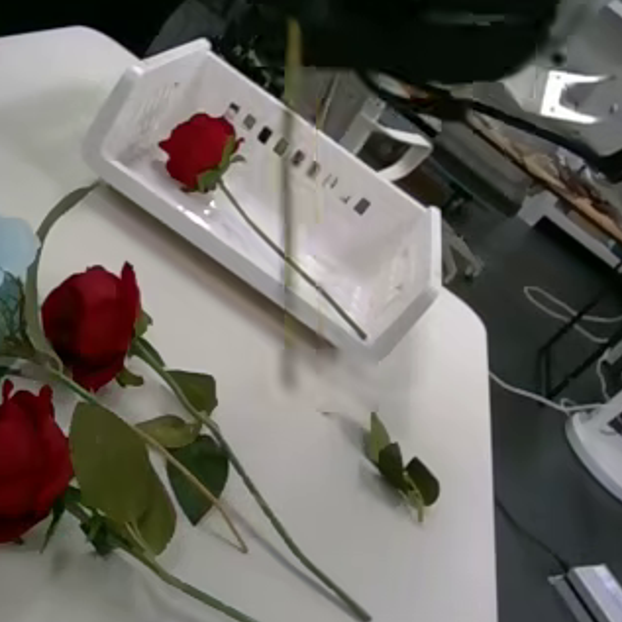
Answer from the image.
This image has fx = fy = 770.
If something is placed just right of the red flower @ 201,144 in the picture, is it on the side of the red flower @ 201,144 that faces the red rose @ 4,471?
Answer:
no
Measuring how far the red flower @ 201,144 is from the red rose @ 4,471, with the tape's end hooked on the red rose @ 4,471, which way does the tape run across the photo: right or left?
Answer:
right
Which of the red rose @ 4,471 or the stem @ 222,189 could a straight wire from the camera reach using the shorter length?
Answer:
the red rose
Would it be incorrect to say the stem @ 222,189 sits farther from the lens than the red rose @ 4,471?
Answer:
no
